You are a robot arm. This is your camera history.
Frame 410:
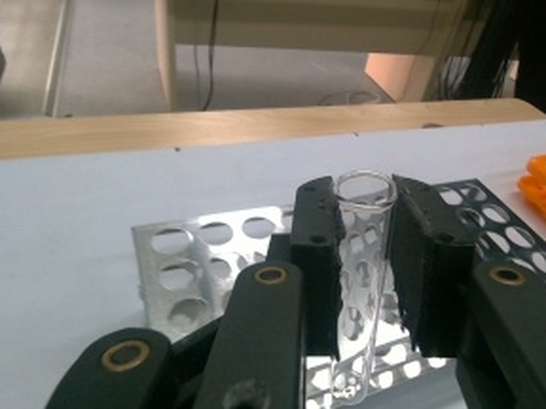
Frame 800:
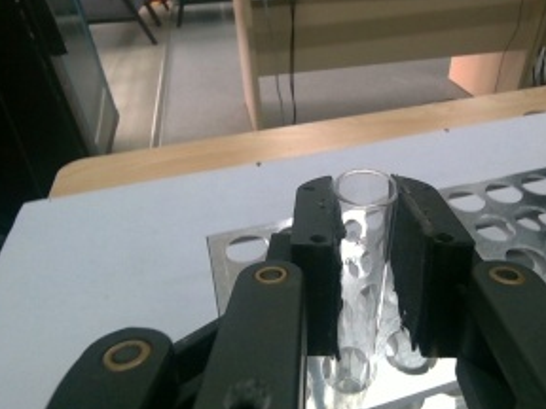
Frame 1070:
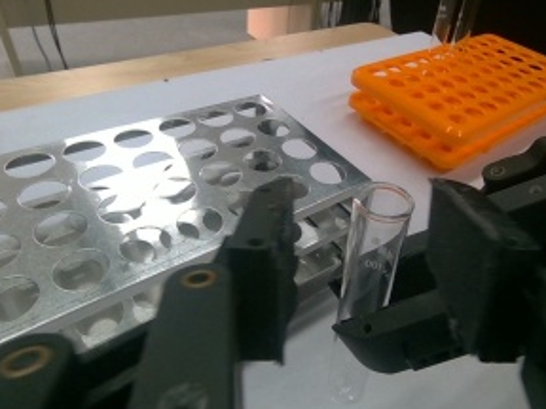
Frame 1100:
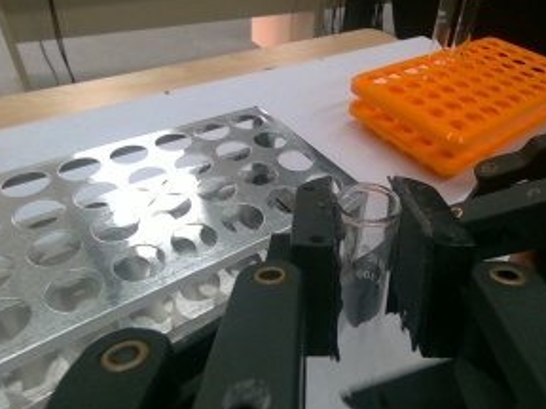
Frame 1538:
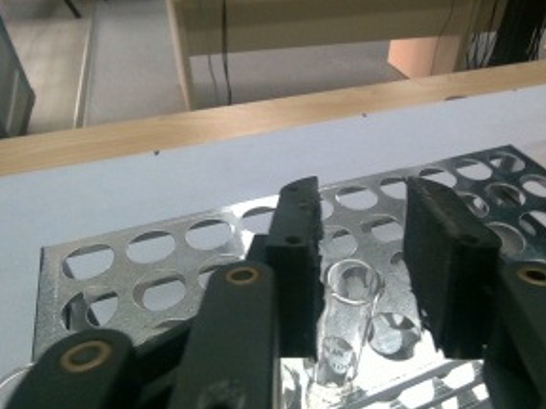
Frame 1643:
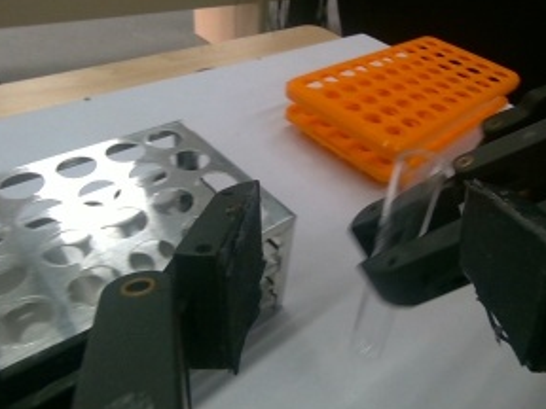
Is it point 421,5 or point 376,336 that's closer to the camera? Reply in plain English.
Between point 421,5 and point 376,336, the lens is nearest to point 376,336.
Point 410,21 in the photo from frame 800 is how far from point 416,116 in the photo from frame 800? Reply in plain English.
Measured in 3D, the distance from point 416,116 in the photo from frame 800 to point 410,21 in the photo from frame 800 is 113 cm.
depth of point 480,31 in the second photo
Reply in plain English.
Point 480,31 in the second photo lies at roughly 146 cm from the camera.
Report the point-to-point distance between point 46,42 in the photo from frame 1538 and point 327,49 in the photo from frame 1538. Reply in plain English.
Point 327,49 in the photo from frame 1538 lies at a distance from point 46,42 in the photo from frame 1538 of about 165 cm.
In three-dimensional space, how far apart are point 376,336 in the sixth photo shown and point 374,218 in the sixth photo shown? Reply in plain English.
distance from point 376,336 in the sixth photo shown to point 374,218 in the sixth photo shown is roughly 10 cm
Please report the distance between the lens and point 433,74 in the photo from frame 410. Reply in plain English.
From the look of it, point 433,74 in the photo from frame 410 is 174 cm from the camera.
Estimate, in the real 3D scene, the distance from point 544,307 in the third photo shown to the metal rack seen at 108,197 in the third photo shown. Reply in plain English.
The real-world distance between point 544,307 in the third photo shown and the metal rack seen at 108,197 in the third photo shown is approximately 17 cm.
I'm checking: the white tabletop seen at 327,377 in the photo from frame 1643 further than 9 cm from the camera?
Yes
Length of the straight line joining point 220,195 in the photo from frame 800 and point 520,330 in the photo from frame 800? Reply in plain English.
Taking depth into account, point 220,195 in the photo from frame 800 and point 520,330 in the photo from frame 800 are 31 cm apart.
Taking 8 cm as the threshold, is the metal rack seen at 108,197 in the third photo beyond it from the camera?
Yes
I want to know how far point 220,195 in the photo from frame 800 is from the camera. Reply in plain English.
From the lens, point 220,195 in the photo from frame 800 is about 36 cm away.
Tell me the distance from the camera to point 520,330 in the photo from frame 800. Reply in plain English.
Point 520,330 in the photo from frame 800 sits 6 cm from the camera.
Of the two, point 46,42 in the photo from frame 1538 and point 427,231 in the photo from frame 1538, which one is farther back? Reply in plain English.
When point 46,42 in the photo from frame 1538 and point 427,231 in the photo from frame 1538 are compared by camera distance, the farther is point 46,42 in the photo from frame 1538.
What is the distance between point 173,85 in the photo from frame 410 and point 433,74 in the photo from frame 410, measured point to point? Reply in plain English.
Going straight from point 173,85 in the photo from frame 410 to point 433,74 in the photo from frame 410 covers 109 cm.
